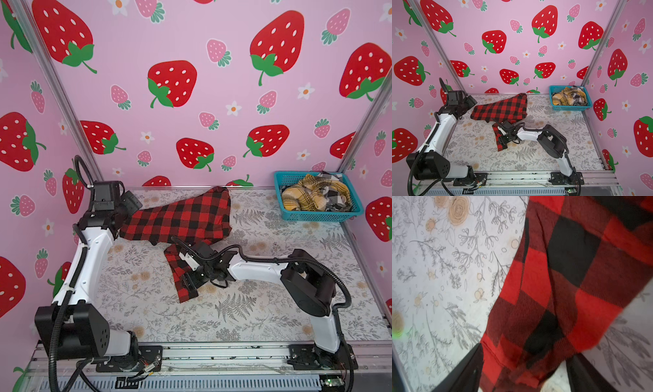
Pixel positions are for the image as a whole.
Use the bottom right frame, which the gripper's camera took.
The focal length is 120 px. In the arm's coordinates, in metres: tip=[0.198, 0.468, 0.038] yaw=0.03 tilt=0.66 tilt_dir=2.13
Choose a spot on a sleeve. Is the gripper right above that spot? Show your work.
Sleeve: at (559, 269)
Going straight down, the gripper lands at: (531, 339)
Error right in the picture ≈ 0.028 m
Error up in the picture ≈ 0.059 m
Picture right, in the arm's axes = (cos(yaw), sin(yaw)) = (cos(0.03), sin(0.03)) = (1.000, 0.030)
Picture up, in the arm's axes = (-sin(yaw), cos(yaw)) = (-0.030, 1.000)
Move = error right * picture right + error up * picture up = 0.028 * (1.000, 0.030) + 0.059 * (-0.030, 1.000) = (0.026, 0.060) m
Target = tip + move = (0.198, 0.468) + (0.026, 0.060) = (0.224, 0.528) m
Distance to move = sqrt(0.026^2 + 0.060^2) = 0.065 m
Lined up (within 0.02 m)? 0.065 >= 0.02, so no
